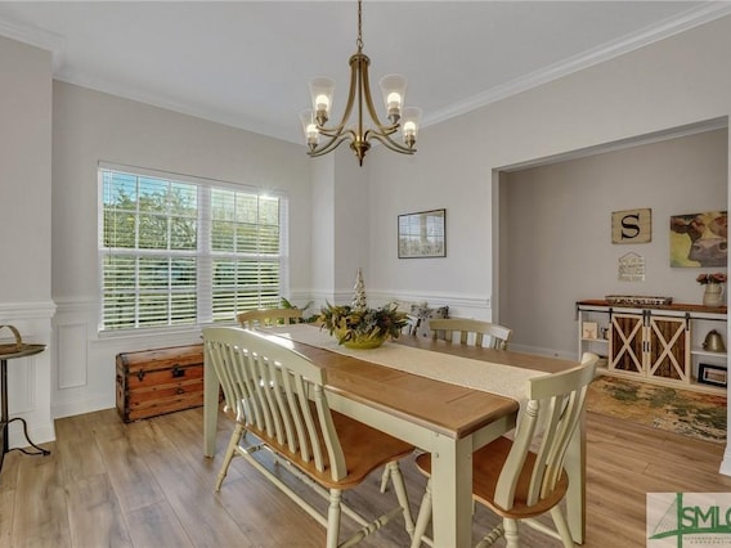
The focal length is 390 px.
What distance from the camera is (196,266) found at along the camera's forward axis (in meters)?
3.90

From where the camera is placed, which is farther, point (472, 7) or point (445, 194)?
point (445, 194)

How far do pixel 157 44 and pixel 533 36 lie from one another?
2623 mm

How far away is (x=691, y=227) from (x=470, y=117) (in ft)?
8.85

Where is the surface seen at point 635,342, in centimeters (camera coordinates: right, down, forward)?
(295, 75, 425)

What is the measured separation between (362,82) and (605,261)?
13.4 feet

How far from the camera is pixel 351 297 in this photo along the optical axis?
15.3 ft

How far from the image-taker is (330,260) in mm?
4544

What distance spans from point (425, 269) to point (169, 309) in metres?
2.60

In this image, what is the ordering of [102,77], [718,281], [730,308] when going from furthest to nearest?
1. [718,281]
2. [102,77]
3. [730,308]

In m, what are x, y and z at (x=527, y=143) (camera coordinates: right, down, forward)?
(1.38, -1.12, 3.33)

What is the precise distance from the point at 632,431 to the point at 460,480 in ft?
8.10

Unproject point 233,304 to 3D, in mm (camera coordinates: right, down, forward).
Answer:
(-1410, 323, 4173)

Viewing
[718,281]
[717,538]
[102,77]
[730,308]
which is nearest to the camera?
[717,538]

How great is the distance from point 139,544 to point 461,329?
1.92 m

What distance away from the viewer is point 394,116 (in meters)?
1.96

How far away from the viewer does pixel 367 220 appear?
4832 mm

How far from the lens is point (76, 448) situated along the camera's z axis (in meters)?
2.63

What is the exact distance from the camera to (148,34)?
2647 millimetres

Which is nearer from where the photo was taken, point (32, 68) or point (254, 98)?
point (32, 68)

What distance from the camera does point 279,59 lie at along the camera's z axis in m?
2.95

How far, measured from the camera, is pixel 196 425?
3.04 metres

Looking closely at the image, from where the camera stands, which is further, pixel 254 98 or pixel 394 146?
pixel 254 98
